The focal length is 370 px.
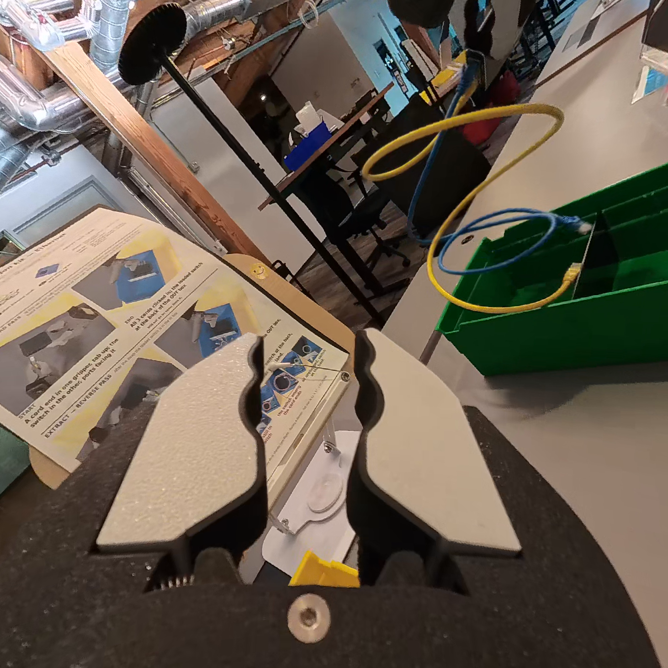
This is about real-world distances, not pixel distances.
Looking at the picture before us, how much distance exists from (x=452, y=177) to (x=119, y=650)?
1.703 metres

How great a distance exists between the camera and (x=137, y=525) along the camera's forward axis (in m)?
0.060

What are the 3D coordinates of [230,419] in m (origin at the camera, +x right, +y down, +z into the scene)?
(-0.025, 0.021, 0.084)

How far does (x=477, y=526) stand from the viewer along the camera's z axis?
2.53 inches

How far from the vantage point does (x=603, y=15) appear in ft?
5.739

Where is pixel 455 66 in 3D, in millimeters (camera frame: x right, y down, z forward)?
(1254, -2770, 4168)

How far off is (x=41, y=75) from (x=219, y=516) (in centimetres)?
415.7

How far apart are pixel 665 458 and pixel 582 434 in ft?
0.208

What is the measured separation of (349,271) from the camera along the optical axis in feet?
13.457

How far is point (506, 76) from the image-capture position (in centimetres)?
465.3

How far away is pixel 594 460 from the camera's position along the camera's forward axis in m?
0.338

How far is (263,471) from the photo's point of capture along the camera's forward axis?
72mm

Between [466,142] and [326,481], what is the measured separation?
156.1 centimetres

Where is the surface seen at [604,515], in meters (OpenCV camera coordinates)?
(0.217, 0.149, 0.299)

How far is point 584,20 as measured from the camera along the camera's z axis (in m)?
1.904

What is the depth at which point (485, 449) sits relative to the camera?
8.1 centimetres

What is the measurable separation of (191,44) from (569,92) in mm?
5316
